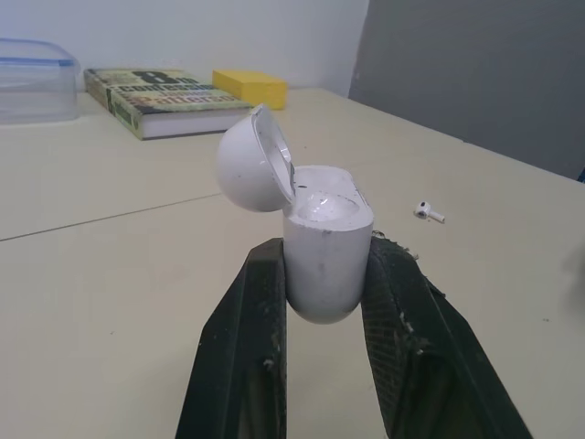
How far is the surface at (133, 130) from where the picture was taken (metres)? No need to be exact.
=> That's 0.43 m.
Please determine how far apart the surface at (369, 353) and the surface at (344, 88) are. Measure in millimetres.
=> approx 928 mm
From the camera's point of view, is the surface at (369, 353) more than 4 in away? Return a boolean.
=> False
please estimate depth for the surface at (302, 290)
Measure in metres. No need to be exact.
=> It's about 0.08 m away.
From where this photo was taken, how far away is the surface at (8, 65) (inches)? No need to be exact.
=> The camera is 15 in from the surface at (8, 65).
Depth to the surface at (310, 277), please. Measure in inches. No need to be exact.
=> About 3 in.
